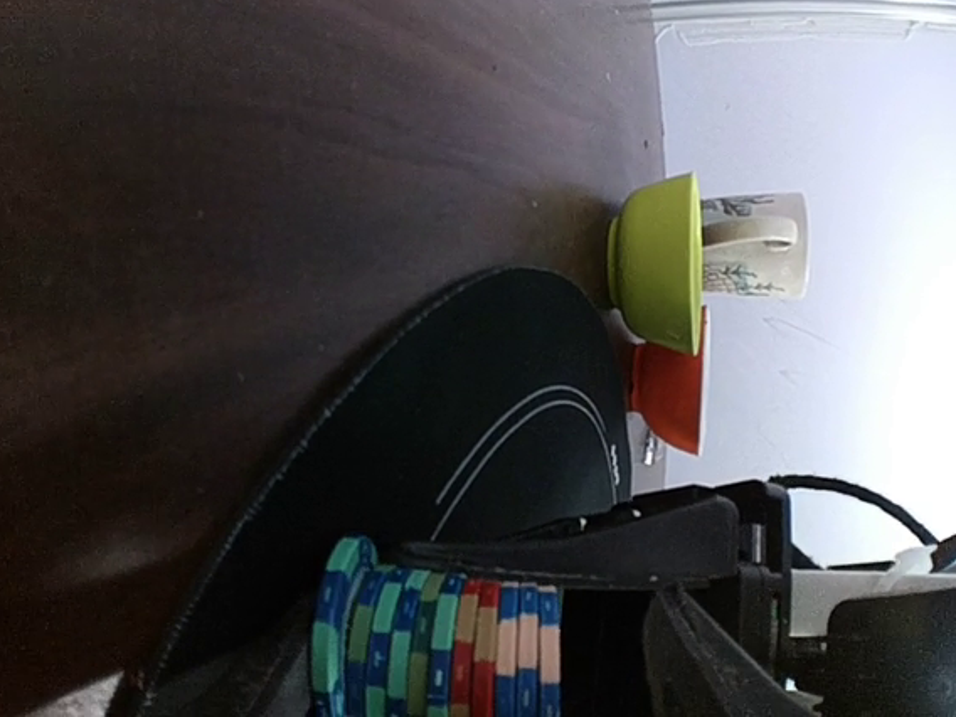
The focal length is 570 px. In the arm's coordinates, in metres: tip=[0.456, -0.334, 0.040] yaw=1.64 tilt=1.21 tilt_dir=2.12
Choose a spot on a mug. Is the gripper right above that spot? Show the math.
Mug: pixel (753, 233)
Spot straight below the gripper: (495, 619)
Gap right in the image ≈ 0.330 m
Gap up in the image ≈ 0.124 m
Image right, in the arm's axes = (cos(yaw), sin(yaw)) = (cos(1.64), sin(1.64)) = (-0.069, 0.998)
Image up, in the arm's axes = (-sin(yaw), cos(yaw)) = (-0.998, -0.069)
Move = gap right × image right + gap up × image up = 0.330 × (-0.069, 0.998) + 0.124 × (-0.998, -0.069) = (-0.147, 0.321) m
Goal = tip + move = (0.456, -0.334) + (-0.147, 0.321) = (0.309, -0.013) m
Length of the move = √((-0.147)² + 0.321²) = 0.353 m
Lined up (within 0.02 m)? 0.353 ≥ 0.02, so no
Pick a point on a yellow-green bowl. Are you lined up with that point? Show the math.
Yellow-green bowl: pixel (655, 236)
Spot straight below the gripper: (495, 619)
Gap right in the image ≈ 0.218 m
Gap up in the image ≈ 0.105 m
Image right, in the arm's axes = (cos(yaw), sin(yaw)) = (cos(1.64), sin(1.64)) = (-0.069, 0.998)
Image up, in the arm's axes = (-sin(yaw), cos(yaw)) = (-0.998, -0.069)
Move = gap right × image right + gap up × image up = 0.218 × (-0.069, 0.998) + 0.105 × (-0.998, -0.069) = (-0.120, 0.210) m
Goal = tip + move = (0.456, -0.334) + (-0.120, 0.210) = (0.336, -0.124) m
Length of the move = √((-0.120)² + 0.210²) = 0.242 m
Lined up (within 0.02 m)? 0.242 ≥ 0.02, so no
